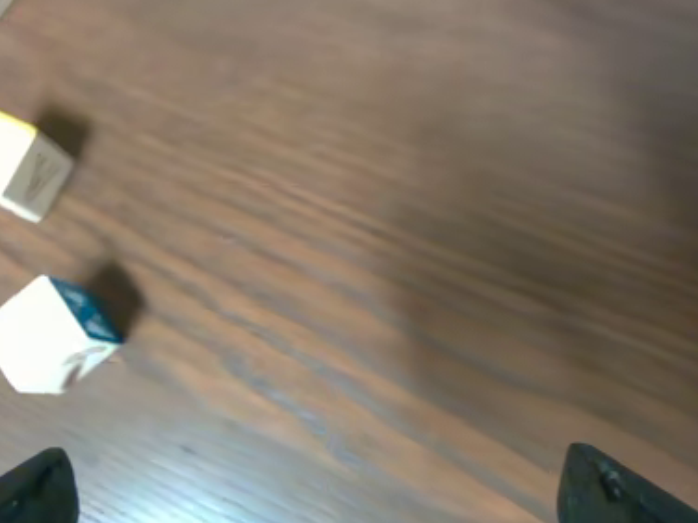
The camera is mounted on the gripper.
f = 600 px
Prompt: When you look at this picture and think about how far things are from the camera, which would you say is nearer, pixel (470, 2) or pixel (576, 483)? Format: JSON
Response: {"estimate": "pixel (576, 483)"}

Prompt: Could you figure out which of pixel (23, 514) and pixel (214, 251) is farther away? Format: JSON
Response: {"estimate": "pixel (214, 251)"}

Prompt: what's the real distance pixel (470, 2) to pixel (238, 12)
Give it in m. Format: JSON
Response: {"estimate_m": 0.098}

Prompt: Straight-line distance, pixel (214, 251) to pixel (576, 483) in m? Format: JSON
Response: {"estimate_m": 0.173}

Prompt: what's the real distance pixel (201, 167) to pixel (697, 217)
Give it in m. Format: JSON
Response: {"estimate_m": 0.188}

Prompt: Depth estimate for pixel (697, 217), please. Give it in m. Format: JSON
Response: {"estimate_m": 0.227}

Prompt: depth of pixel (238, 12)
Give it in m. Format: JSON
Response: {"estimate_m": 0.260}

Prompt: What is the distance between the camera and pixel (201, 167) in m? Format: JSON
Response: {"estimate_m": 0.244}

